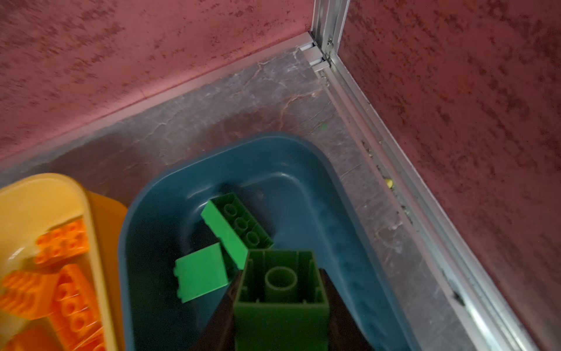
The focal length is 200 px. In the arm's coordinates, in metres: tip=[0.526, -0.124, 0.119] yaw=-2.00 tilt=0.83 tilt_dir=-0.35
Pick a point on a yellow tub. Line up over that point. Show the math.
Yellow tub: at (47, 199)
Going straight down, the gripper lands at: (284, 266)
Error right in the image ≈ -0.213 m
Error up in the image ≈ 0.055 m
Image right, in the arm's axes = (cos(yaw), sin(yaw)) = (cos(-2.00), sin(-2.00)) = (-0.416, -0.909)
Image up, in the arm's axes = (-sin(yaw), cos(yaw)) = (0.909, -0.416)
Move = error right × image right + error up × image up = -0.213 × (-0.416, -0.909) + 0.055 × (0.909, -0.416) = (0.139, 0.171) m
Goal = tip + move = (0.526, -0.124) + (0.139, 0.171) = (0.665, 0.047) m
Distance to move = √(0.139² + 0.171²) = 0.220 m
Lined up already (within 0.02 m)? 0.220 ≥ 0.02, so no
